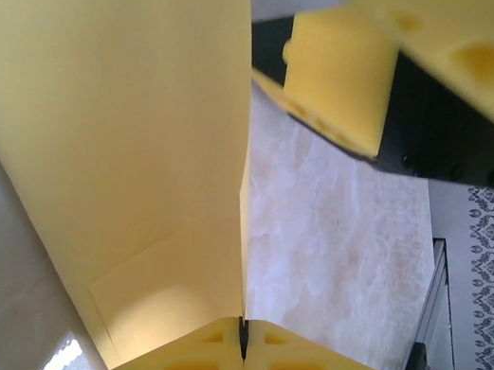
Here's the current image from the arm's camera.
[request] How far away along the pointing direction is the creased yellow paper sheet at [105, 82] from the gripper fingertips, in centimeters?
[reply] 3.7
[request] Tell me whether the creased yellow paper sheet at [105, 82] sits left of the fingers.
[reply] Yes
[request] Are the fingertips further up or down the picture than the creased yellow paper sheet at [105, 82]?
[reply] Down
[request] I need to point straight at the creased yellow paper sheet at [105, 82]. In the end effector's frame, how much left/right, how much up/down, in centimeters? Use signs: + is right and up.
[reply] [-3.8, 5.7]
